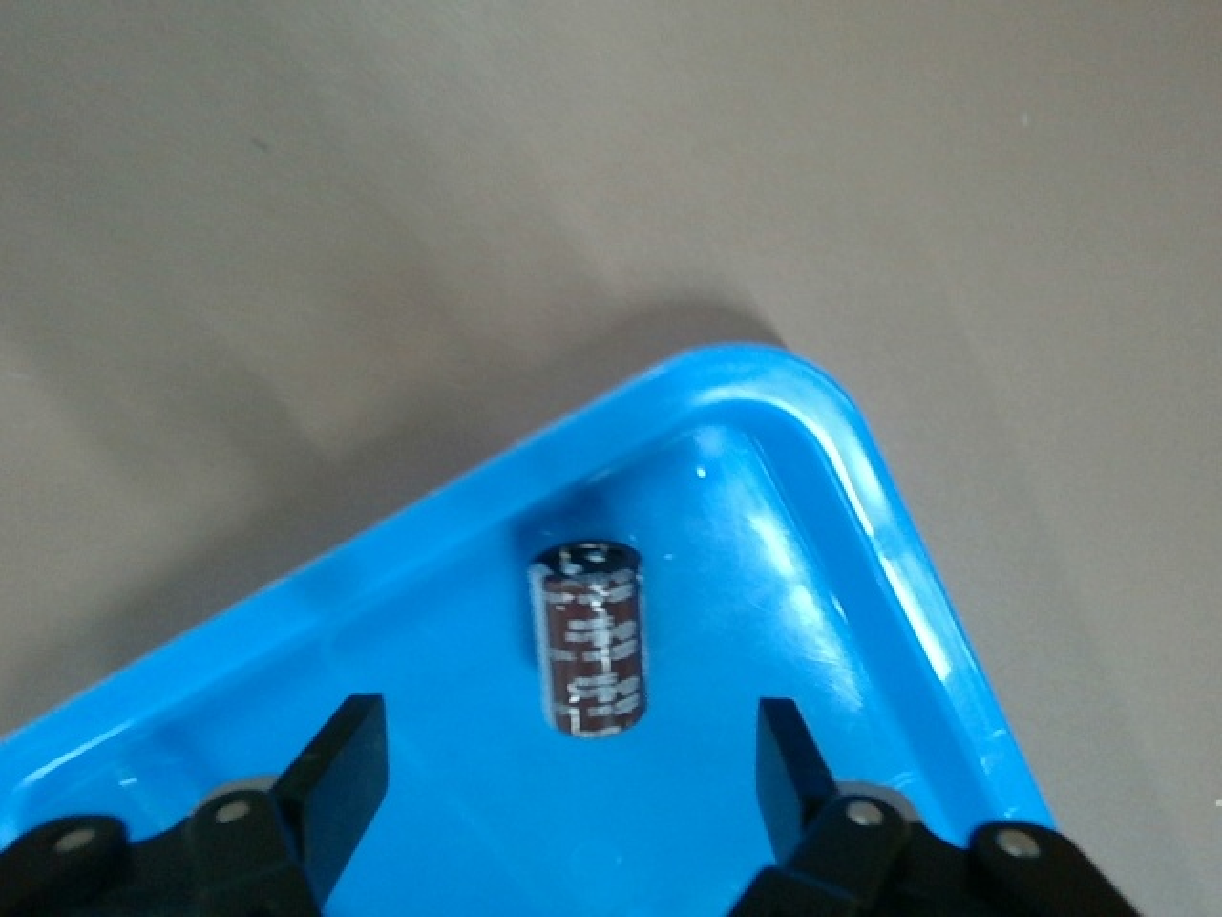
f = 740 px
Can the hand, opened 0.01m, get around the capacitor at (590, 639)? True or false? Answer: false
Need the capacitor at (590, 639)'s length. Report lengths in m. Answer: 0.052m, roughly.
